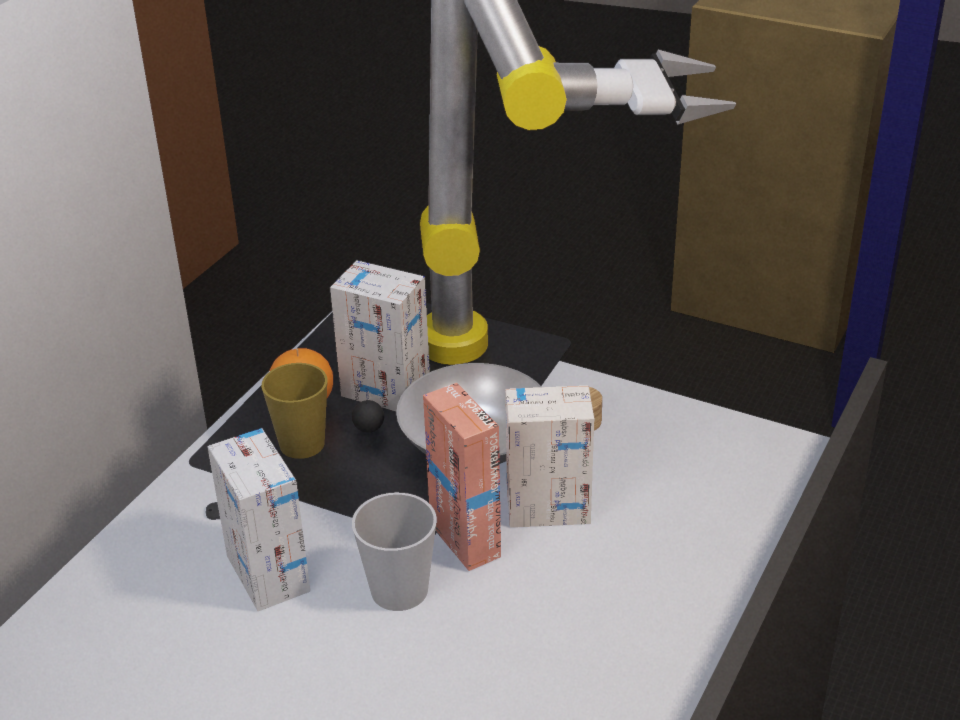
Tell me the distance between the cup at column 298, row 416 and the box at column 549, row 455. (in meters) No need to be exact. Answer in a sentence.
In the real scene, the cup at column 298, row 416 and the box at column 549, row 455 are separated by 0.3 m, point to point.
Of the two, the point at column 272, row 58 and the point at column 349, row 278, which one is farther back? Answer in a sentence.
Of the point at column 272, row 58 and the point at column 349, row 278, the one farther from the camera is the point at column 272, row 58.
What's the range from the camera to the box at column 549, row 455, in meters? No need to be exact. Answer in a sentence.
As far as I can tell, the box at column 549, row 455 is 1.5 m from the camera.
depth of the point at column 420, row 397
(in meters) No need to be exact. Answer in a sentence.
The picture puts the point at column 420, row 397 at a depth of 1.7 m.
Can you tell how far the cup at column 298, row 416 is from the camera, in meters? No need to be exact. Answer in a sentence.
The cup at column 298, row 416 lies at roughly 1.6 m from the camera.
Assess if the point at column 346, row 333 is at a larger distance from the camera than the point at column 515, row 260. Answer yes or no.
No.
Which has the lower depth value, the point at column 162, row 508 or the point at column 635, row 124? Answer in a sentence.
Out of the point at column 162, row 508 and the point at column 635, row 124, closest to the camera is the point at column 162, row 508.
